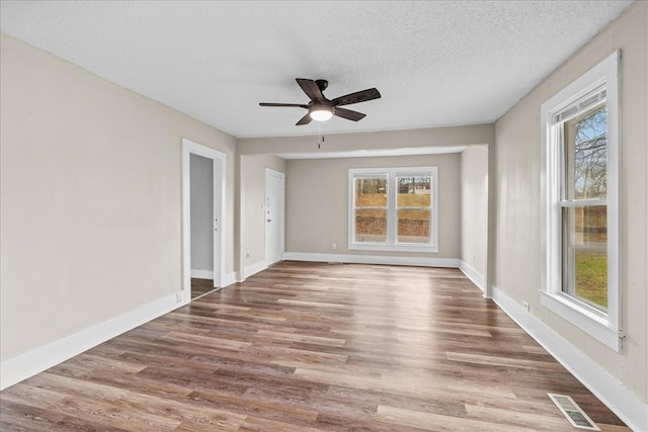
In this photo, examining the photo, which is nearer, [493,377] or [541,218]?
[493,377]

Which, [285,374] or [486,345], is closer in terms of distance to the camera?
[285,374]

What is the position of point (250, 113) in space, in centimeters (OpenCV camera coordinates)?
(-93, -129, 390)

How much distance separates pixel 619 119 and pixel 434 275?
4241mm

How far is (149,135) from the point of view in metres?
3.40

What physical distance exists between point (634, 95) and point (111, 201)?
158 inches

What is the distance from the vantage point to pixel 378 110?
3.75m

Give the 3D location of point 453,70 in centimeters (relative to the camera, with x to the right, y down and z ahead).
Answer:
(111, -125, 266)

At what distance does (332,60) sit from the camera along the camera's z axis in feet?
8.15

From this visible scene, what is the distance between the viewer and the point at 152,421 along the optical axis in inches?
70.5

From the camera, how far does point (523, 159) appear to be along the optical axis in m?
3.25

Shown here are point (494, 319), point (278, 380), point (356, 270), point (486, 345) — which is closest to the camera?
point (278, 380)

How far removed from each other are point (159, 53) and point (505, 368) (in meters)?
3.63

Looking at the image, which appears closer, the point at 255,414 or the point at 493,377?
the point at 255,414

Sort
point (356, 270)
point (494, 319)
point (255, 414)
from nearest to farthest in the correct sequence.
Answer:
1. point (255, 414)
2. point (494, 319)
3. point (356, 270)

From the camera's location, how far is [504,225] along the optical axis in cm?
387

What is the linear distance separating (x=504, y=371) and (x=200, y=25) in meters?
3.27

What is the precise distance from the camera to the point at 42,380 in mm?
2199

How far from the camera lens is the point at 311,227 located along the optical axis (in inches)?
287

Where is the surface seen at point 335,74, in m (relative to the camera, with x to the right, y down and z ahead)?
(0.10, -1.26, 2.74)

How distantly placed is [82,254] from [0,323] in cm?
70

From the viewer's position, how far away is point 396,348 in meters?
2.75

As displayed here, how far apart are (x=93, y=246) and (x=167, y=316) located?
3.92 ft
